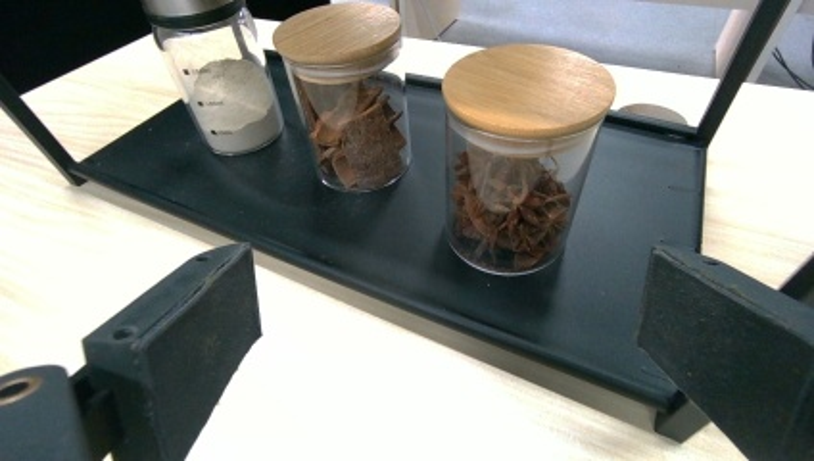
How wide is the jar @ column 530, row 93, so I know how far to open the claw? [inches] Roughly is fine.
Roughly 2 in.
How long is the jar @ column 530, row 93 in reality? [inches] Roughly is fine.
Roughly 4 in at its longest.
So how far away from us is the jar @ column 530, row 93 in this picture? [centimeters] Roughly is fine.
Roughly 16 cm from the viewpoint.
